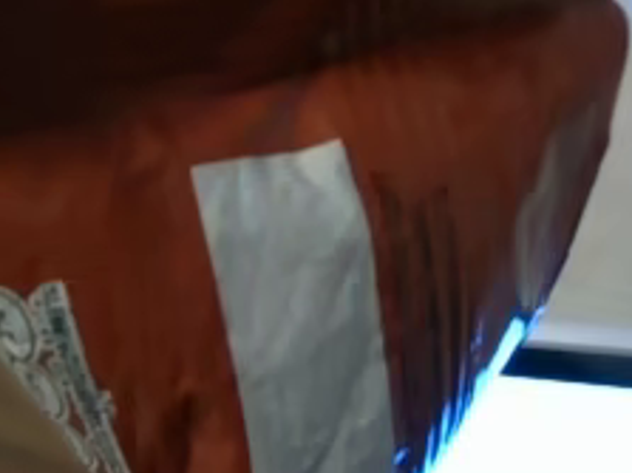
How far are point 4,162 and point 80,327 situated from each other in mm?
16

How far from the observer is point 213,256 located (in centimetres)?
7.4

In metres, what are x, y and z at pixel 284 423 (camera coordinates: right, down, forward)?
(-0.003, 0.015, 0.072)

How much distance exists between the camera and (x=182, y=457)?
7.2 centimetres

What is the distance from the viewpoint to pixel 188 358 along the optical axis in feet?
0.24

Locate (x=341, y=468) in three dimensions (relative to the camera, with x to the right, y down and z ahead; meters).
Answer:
(0.002, 0.018, 0.073)

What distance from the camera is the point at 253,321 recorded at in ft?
0.24

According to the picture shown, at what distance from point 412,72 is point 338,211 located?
0.02 meters

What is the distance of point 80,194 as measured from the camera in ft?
0.25

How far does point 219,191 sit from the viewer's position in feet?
0.25

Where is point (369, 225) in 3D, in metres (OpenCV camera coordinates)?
(0.004, -0.001, 0.076)

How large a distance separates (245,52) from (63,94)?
1.6cm

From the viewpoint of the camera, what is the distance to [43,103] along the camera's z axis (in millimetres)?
78

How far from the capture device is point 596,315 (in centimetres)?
19.1

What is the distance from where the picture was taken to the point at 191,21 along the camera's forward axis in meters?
0.08

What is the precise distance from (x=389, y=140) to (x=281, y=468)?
0.03 meters
